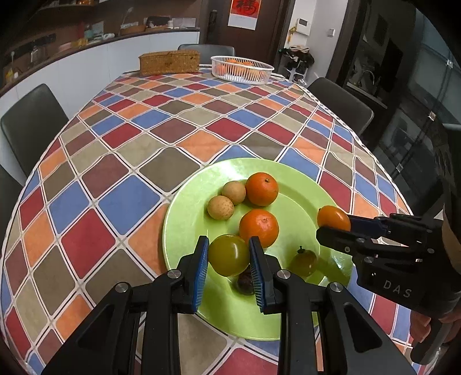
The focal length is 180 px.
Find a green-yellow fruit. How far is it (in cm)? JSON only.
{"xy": [229, 254], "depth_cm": 10.6}
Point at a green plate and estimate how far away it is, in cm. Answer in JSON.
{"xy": [187, 213], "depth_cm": 18.3}
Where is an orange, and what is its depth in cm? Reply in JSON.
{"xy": [333, 218], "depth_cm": 14.5}
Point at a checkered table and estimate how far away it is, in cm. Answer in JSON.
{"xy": [138, 138], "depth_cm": 28.0}
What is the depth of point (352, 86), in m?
1.388
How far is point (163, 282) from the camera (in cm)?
7.0
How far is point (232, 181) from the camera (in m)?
0.208
